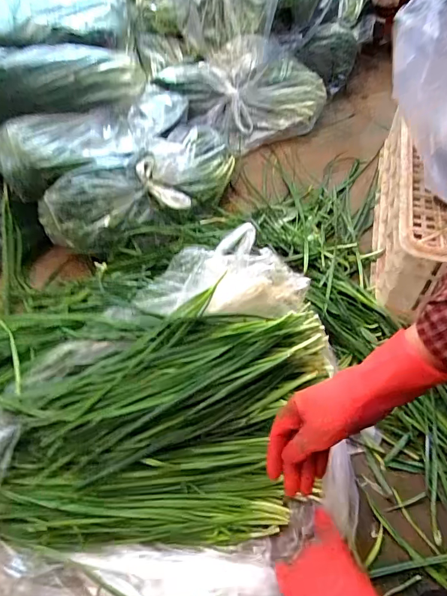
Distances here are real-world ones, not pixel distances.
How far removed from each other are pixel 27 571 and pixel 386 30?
5.500 feet

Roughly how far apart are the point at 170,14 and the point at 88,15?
274 mm

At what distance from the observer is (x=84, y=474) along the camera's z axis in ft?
1.730

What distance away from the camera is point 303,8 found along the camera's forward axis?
3.356ft

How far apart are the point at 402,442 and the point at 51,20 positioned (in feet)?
3.183

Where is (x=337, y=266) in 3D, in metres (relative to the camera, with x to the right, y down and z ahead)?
(0.217, -0.060, 0.745)

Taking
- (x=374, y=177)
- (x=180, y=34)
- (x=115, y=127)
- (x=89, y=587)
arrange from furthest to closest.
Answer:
(x=180, y=34) → (x=374, y=177) → (x=115, y=127) → (x=89, y=587)

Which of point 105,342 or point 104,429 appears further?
point 105,342

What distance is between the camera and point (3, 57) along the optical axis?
697 millimetres

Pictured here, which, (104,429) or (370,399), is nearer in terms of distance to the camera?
(370,399)

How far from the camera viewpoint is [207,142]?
890 millimetres

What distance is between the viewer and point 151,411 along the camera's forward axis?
524 mm

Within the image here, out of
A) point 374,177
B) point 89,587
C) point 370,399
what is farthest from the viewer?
point 374,177

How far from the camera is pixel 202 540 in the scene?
1.644 ft

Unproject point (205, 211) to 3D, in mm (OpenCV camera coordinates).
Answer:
(-40, -187, 841)

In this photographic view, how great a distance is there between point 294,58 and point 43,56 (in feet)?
2.068

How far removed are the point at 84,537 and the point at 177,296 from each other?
0.348 m

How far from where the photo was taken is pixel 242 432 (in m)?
0.530

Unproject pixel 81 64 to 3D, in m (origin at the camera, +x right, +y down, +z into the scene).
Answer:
(-0.280, -0.460, 0.770)

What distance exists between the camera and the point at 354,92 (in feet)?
4.005

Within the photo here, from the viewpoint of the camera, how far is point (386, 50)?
1.311 metres

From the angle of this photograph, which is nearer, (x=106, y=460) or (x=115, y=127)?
(x=106, y=460)

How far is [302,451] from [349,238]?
53.1 centimetres
